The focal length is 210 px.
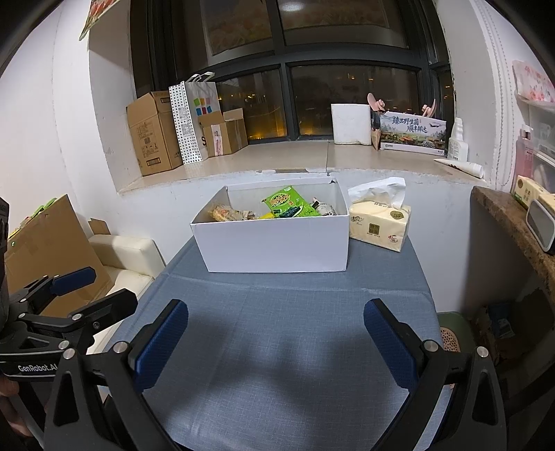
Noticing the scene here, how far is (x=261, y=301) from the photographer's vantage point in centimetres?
35.9

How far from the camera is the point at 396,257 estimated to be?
393 mm

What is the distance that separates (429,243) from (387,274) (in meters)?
0.34

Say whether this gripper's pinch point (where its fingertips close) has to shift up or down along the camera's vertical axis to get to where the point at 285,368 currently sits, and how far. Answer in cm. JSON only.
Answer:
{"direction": "down", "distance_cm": 13.7}

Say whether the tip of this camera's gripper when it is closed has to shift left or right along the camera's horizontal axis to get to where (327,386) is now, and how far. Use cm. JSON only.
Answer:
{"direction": "right", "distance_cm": 6.8}

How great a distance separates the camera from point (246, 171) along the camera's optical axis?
0.60 metres

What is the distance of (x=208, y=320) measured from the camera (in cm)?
33.6

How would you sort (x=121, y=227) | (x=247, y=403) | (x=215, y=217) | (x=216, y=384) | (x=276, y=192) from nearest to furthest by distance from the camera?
1. (x=247, y=403)
2. (x=216, y=384)
3. (x=215, y=217)
4. (x=276, y=192)
5. (x=121, y=227)

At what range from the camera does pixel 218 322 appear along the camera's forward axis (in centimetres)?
32.9

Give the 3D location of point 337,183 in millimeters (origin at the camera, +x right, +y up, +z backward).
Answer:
(147, 130, -462)

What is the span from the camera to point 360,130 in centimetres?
74.5

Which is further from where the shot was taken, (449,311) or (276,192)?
(449,311)

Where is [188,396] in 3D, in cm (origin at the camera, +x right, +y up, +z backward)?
(-11.7, -21.6, -21.9)

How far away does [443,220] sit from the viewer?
1.630 feet

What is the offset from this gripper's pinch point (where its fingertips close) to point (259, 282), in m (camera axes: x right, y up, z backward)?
(-0.027, -0.043, -0.270)

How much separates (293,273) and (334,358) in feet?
0.62

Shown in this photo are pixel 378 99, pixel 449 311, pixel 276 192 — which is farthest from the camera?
pixel 378 99

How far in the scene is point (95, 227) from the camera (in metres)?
1.00

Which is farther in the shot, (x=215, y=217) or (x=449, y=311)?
(x=449, y=311)

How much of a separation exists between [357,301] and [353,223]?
0.19 metres

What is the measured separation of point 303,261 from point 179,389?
0.991 ft

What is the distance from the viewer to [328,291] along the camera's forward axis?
355mm

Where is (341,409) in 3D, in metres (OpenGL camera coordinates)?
(0.082, -0.205, -0.189)

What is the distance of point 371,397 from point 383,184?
0.38 meters

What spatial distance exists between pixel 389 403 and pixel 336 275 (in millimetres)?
250

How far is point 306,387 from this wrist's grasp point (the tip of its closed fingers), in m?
0.18

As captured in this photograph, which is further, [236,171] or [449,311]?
[449,311]
